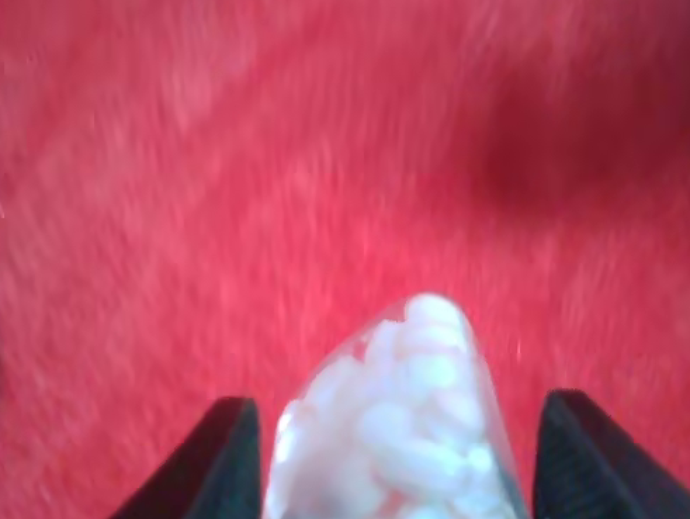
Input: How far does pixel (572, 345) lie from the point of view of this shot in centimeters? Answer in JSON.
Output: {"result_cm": 25.6}
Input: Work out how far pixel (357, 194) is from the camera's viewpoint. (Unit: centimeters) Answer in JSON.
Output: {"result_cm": 24.0}
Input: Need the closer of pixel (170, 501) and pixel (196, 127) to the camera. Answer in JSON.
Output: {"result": "pixel (170, 501)"}
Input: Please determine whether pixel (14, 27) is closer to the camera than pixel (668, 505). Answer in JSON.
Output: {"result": false}
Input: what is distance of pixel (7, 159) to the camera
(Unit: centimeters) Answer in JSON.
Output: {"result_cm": 23.3}
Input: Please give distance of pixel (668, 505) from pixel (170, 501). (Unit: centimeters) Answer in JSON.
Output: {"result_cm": 5.3}
